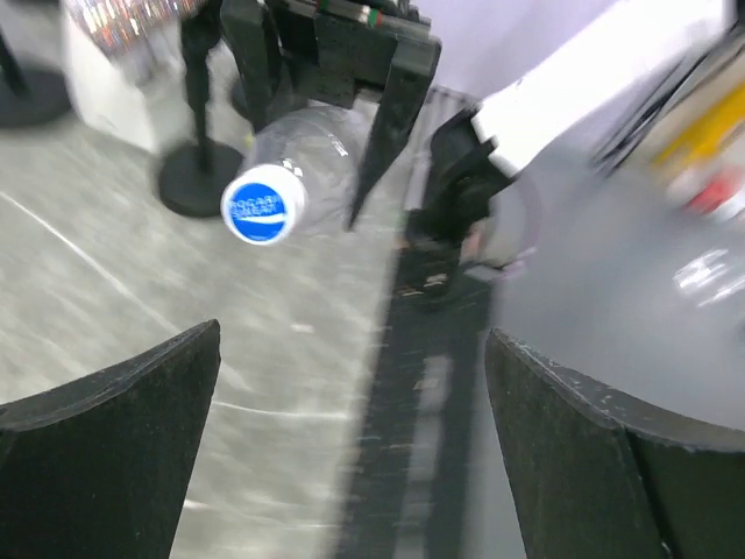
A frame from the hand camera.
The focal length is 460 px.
From this vantage point, how far off is the white bottle cap at pixel (262, 204)?
1. 0.180 m 2. 0.377 m
1
Grasp planning: width of the white bottle cap at pixel (262, 204)?
1. 0.035 m 2. 0.021 m 3. 0.008 m 4. 0.013 m
1
